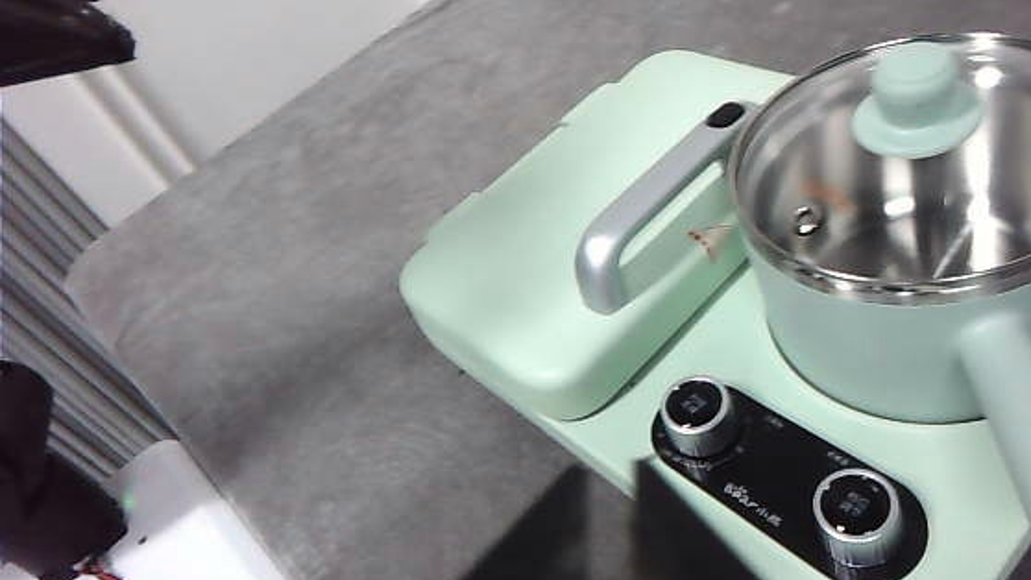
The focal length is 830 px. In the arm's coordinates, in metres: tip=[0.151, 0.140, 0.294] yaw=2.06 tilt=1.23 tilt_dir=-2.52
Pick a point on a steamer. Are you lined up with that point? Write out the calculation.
Steamer: pixel (924, 296)
Going straight down, the gripper lands: below the image
Offset right in the image ≈ 0.075 m
Offset up in the image ≈ 0.154 m
Image right, in the arm's axes = (cos(yaw), sin(yaw)) = (cos(2.06), sin(2.06)) = (-0.470, 0.883)
Image up, in the arm's axes = (-sin(yaw), cos(yaw)) = (-0.883, -0.470)
Move = offset right × image right + offset up × image up = 0.075 × (-0.470, 0.883) + 0.154 × (-0.883, -0.470) = (-0.171, -0.006) m
Target = tip + move = (0.151, 0.140) + (-0.171, -0.006) = (-0.020, 0.134) m
Length of the move = √((-0.171)² + (-0.006)²) = 0.171 m
Lined up (within 0.02 m)? 0.171 ≥ 0.02, so no
